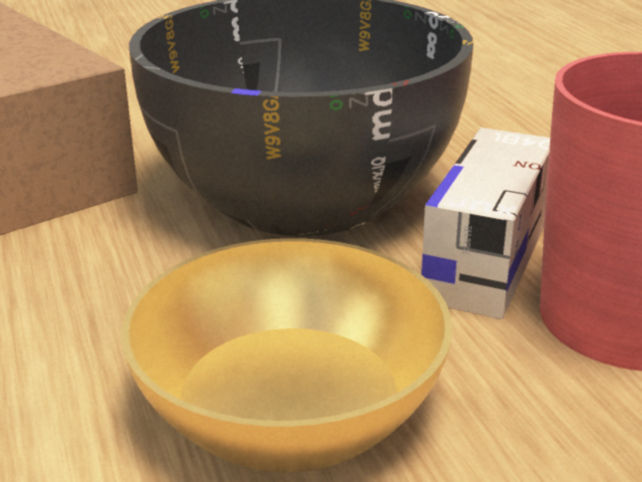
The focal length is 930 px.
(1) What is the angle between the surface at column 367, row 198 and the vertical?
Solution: 30 deg
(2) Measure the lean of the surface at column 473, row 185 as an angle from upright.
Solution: 90 deg
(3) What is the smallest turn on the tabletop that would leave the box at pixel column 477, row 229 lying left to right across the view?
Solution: 67 deg
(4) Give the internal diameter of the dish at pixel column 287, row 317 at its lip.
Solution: 10.3 cm
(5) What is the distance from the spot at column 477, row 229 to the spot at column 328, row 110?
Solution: 7.3 cm
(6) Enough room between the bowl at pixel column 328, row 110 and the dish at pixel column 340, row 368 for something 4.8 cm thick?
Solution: No
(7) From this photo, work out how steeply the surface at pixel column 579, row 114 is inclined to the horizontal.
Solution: 88 deg
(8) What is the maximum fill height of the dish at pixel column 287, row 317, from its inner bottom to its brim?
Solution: 3.0 cm
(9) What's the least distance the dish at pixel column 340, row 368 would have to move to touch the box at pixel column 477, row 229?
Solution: 2.5 cm
